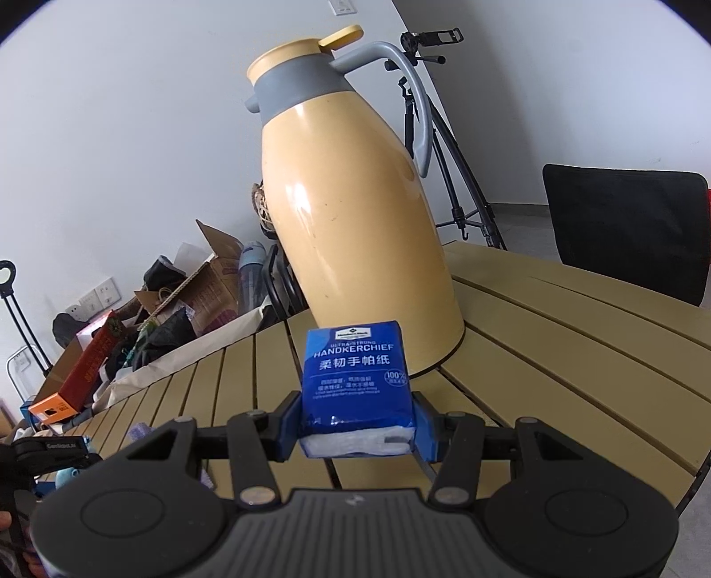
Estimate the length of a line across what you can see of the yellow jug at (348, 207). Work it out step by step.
Actual span ~ 12.9 cm
Endpoints: (273, 223), (424, 192)
Span in the image = sqrt((424 - 273)**2 + (223 - 192)**2) = 154 px
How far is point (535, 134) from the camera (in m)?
1.721
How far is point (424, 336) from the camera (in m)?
0.279
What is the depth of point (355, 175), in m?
0.226
